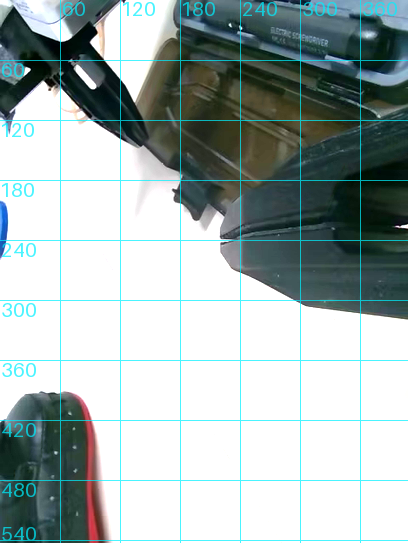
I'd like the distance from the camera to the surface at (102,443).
Approximately 30.7 cm.
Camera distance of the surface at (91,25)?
Approximately 20.2 cm.
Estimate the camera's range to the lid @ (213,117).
Approximately 22.4 cm.
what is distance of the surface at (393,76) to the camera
Approximately 14.2 cm.
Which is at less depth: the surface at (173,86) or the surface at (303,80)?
The surface at (303,80).
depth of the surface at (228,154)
Approximately 21.2 cm.
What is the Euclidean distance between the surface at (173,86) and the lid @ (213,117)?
Approximately 5.6 cm.
